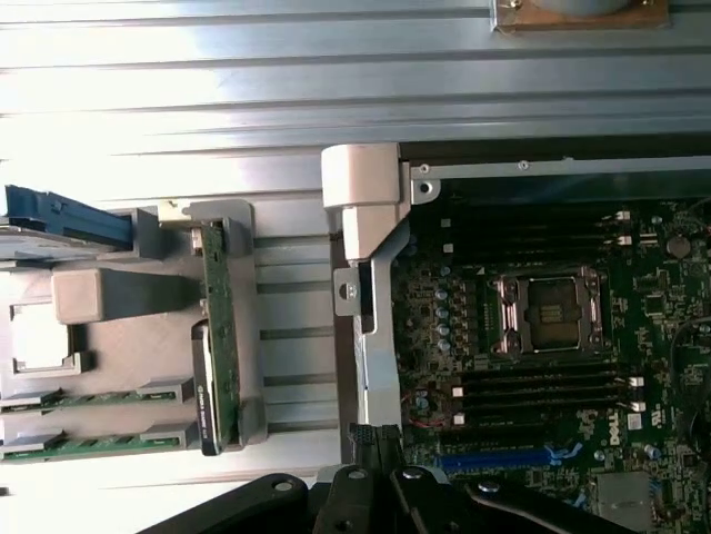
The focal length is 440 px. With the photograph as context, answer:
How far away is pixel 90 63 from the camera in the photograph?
38.3 centimetres

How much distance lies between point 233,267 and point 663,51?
43.4 cm

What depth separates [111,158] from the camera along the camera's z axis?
0.38 m

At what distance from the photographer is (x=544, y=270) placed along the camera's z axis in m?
0.36

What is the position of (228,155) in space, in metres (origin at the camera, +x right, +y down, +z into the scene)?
(-0.111, -0.103, 0.383)

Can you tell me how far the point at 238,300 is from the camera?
1.223 ft

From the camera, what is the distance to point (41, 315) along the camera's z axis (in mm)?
350

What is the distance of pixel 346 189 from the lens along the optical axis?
0.21m

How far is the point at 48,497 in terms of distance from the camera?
0.37 m

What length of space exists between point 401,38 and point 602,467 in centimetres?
41.0

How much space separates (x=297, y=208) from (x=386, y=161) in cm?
18.1

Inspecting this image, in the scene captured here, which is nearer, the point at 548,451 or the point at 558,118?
the point at 548,451

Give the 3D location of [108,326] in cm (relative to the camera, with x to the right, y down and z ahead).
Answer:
(-20.7, 4.6, 36.5)

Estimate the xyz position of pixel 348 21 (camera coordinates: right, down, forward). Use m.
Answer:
(-0.006, -0.225, 0.391)

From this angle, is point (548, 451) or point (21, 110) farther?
point (21, 110)

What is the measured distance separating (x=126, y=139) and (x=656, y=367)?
497mm

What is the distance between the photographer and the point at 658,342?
0.37m

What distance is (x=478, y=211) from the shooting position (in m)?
0.36

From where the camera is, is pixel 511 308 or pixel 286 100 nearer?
pixel 511 308

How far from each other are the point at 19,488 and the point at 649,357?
1.786 ft

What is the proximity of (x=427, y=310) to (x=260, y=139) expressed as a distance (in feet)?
0.68
